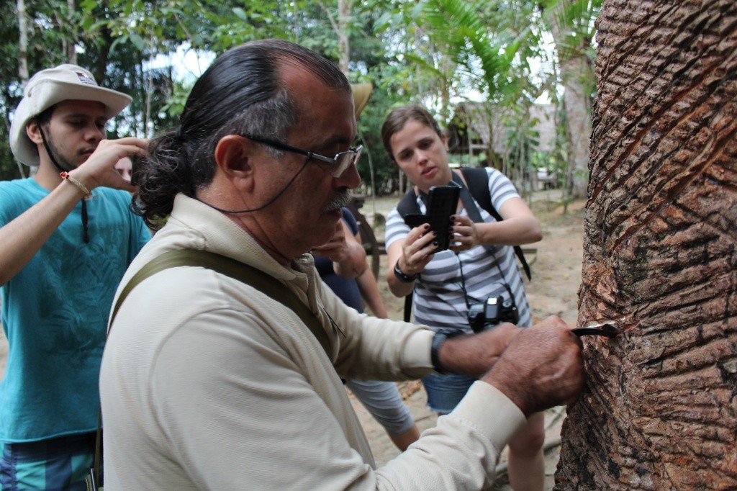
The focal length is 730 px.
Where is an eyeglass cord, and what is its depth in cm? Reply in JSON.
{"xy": [265, 204], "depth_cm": 91.6}
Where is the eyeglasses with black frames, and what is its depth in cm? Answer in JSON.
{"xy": [334, 161], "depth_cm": 93.1}
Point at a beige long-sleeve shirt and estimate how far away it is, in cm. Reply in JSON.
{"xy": [268, 384], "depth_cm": 79.0}
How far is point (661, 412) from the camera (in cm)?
79.6
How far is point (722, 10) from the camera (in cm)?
72.4
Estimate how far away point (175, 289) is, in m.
0.799
